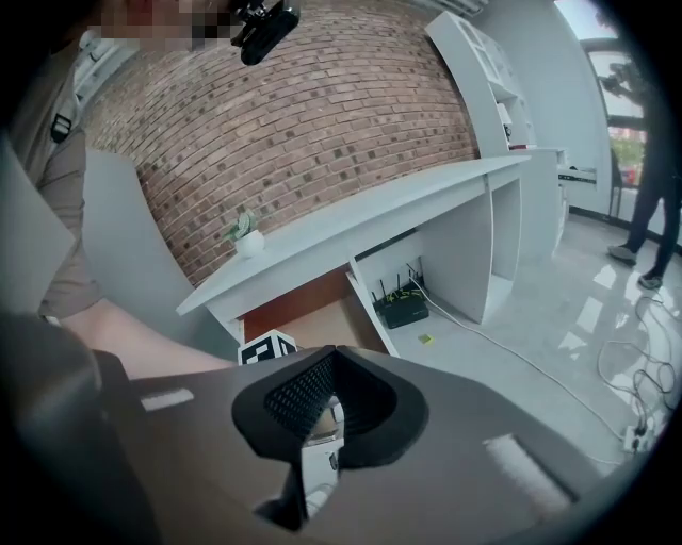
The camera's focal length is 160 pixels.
closer to camera: pixel x=282, y=350 or the open drawer at pixel x=309, y=309?
pixel x=282, y=350
From this vantage point, how far off is the plant at pixel x=246, y=229? [inches]
10.5
Report the depth difference of pixel x=302, y=210 with respect to pixel x=404, y=215. [inches]
17.1
Judge whether the desk at pixel x=351, y=219 lies more than 4.3 inches away from the camera.
yes
So how far away from us is pixel x=273, y=275 in this picture? [inches]
10.8
